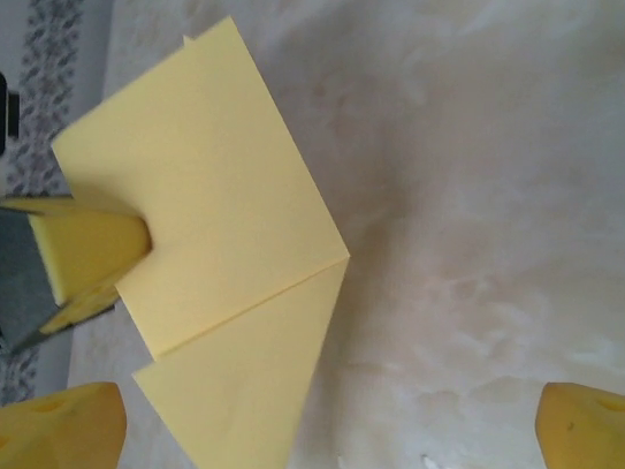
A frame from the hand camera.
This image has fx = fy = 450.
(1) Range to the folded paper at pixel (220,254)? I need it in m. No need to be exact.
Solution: 0.17 meters, roughly.
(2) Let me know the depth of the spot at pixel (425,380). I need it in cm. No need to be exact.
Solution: About 17 centimeters from the camera.
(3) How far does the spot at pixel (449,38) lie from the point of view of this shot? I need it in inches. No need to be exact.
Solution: Looks like 7 inches.
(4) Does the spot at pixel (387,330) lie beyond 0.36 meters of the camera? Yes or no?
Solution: No
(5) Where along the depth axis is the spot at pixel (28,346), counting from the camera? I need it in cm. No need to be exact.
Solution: It's about 19 centimeters away.
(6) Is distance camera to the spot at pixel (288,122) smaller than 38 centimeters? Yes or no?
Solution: Yes
